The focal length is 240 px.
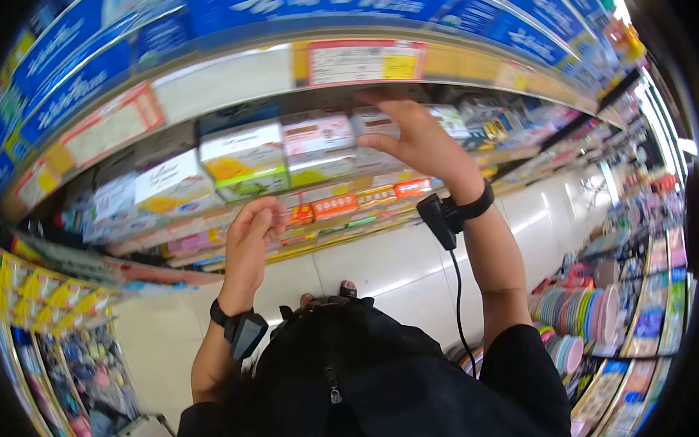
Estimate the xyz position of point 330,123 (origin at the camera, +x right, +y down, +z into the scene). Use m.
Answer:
(-0.024, -0.126, 0.303)

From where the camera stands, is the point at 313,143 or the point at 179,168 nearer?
the point at 179,168

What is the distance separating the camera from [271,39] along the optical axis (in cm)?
11.5

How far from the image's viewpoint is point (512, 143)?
1.547ft

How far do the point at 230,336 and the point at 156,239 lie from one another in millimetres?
240

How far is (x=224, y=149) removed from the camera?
9.34 inches

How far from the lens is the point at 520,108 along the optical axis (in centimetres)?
37.9

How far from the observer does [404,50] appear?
0.489 ft

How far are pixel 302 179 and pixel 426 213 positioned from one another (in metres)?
0.188

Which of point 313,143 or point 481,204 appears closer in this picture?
point 481,204

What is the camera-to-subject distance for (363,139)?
271 millimetres

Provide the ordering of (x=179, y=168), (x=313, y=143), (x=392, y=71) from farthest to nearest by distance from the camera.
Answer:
1. (x=313, y=143)
2. (x=179, y=168)
3. (x=392, y=71)

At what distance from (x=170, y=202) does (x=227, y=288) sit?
0.142m

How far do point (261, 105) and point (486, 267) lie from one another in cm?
37.0

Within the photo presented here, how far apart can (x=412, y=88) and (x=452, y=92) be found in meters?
0.082

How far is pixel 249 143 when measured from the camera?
0.246m

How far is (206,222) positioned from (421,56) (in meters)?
0.385

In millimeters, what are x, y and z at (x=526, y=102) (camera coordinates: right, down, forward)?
(369, -236, 353)

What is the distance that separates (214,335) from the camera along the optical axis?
0.865ft

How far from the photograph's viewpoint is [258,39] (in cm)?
11.1

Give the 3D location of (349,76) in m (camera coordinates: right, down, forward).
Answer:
(0.001, -0.106, 0.158)

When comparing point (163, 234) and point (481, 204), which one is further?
point (163, 234)

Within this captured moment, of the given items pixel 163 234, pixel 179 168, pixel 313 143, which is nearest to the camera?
pixel 179 168
